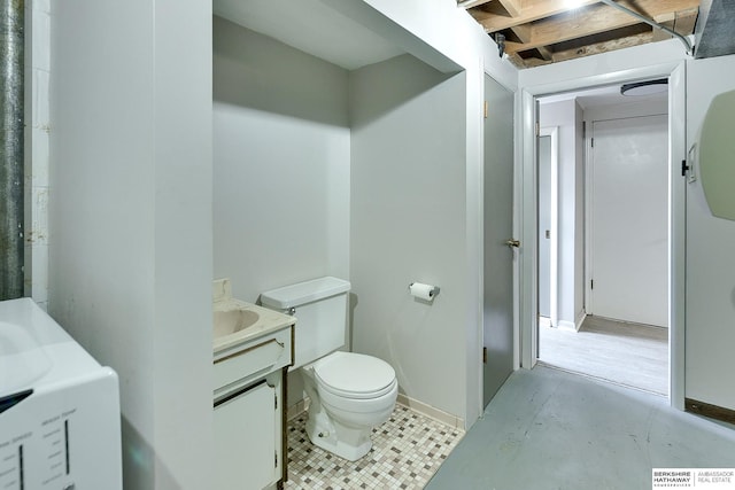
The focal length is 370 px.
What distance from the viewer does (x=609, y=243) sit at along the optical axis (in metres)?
3.97

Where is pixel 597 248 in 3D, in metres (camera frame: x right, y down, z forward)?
(2.49, 0.04, 4.04)

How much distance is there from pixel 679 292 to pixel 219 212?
2.62m

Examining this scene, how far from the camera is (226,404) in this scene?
1.34 meters

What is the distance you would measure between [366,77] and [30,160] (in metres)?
1.82

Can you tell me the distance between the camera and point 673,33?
1976 mm

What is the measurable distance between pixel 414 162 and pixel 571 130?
2.30 meters

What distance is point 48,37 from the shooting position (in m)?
1.23

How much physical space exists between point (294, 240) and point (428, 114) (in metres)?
1.07

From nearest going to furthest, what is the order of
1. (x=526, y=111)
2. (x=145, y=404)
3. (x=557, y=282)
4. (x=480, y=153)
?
1. (x=145, y=404)
2. (x=480, y=153)
3. (x=526, y=111)
4. (x=557, y=282)

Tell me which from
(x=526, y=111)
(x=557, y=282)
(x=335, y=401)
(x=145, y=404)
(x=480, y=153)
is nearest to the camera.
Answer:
(x=145, y=404)

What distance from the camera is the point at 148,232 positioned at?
33.1 inches

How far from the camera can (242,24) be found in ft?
6.14

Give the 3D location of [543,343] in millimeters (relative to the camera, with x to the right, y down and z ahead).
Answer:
(1604, 898, 3400)

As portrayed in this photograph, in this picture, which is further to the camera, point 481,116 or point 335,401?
point 481,116

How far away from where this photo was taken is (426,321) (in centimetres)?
223

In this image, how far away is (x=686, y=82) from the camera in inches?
84.4

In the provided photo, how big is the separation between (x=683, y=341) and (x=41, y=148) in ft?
10.6

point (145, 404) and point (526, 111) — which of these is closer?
point (145, 404)

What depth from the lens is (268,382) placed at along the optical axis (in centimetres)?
150

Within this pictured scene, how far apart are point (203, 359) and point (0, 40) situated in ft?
3.60

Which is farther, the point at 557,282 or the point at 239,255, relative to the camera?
the point at 557,282

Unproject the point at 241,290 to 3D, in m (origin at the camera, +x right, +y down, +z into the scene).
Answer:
(-0.66, 0.24, 1.96)
